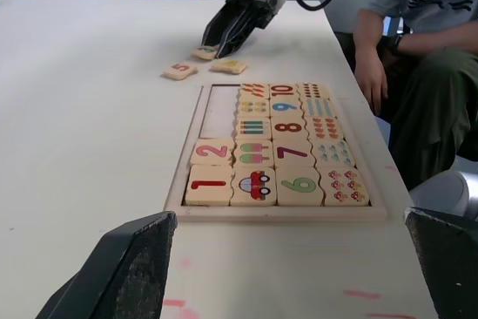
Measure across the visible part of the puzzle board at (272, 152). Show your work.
Actual span ≈ 13.5 cm
Endpoints: (182, 152), (360, 152)
Span in the image = 360 − 182 = 178 px
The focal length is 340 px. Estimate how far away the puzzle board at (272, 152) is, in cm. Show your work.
Depth = focal length × actual span ÷ span in the image = 340 × 13.5 ÷ 178 = 25.8 cm
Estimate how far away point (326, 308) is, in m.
0.159
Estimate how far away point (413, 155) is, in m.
0.835
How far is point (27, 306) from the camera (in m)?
0.155
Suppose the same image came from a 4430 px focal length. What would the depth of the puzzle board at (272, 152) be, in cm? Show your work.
Depth = focal length × actual span ÷ span in the image = 4430 × 13.5 ÷ 178 = 336.0 cm
